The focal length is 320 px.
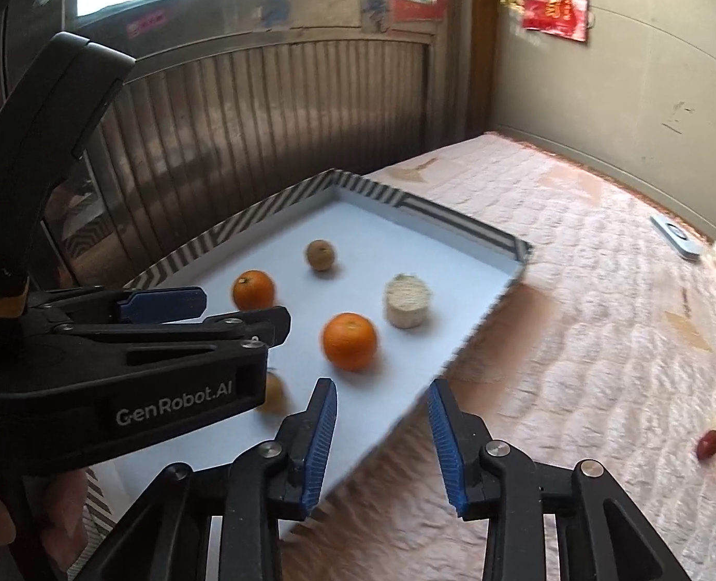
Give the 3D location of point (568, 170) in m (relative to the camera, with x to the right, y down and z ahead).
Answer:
(0.359, -0.215, 0.438)

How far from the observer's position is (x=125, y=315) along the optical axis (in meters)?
0.125

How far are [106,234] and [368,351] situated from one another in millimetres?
331

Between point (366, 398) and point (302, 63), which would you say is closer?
point (366, 398)

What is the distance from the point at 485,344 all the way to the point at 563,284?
0.110m

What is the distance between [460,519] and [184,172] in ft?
1.397

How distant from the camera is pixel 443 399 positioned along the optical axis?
0.100 metres

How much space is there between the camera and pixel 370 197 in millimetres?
312

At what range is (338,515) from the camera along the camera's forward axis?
128mm

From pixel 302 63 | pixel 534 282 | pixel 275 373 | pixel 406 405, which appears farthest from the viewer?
pixel 302 63

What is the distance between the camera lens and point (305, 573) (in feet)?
0.344

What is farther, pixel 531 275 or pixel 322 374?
pixel 531 275

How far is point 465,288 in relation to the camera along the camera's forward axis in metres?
0.236

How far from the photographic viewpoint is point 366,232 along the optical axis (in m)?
0.297

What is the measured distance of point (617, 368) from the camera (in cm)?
17.1

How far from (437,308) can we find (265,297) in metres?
0.121

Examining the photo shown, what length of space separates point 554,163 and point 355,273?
0.461m

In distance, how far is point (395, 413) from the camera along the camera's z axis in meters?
0.167

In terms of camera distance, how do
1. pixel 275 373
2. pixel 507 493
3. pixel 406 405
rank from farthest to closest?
1. pixel 275 373
2. pixel 406 405
3. pixel 507 493

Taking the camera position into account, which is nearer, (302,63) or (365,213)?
(365,213)

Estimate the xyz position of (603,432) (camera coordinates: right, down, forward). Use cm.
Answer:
(15.1, 8.6, 14.0)

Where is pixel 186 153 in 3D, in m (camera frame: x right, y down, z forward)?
(-0.210, -0.169, 0.323)

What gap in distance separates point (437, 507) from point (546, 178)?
469 millimetres
